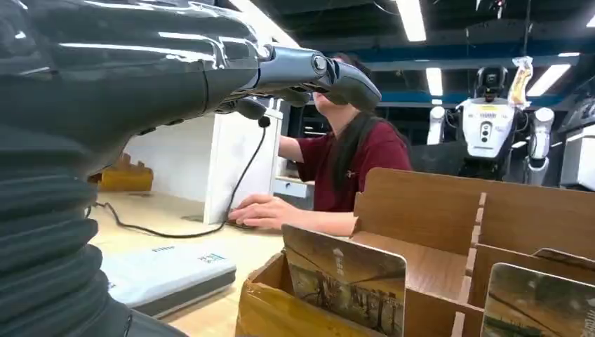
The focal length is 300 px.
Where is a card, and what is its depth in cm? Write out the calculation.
Position in the image: (348, 275)
Edges: (288, 264), (404, 298)
Apparent size = sqrt((404 - 288)^2 + (298 - 264)^2) = 121 px
Real size: about 5.5 cm
Distance = focal length * real size / apparent size = 300 * 5.5 / 121 = 13.6 cm
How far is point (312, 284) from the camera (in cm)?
14.5
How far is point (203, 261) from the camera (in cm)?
29.6
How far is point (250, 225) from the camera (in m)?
0.56
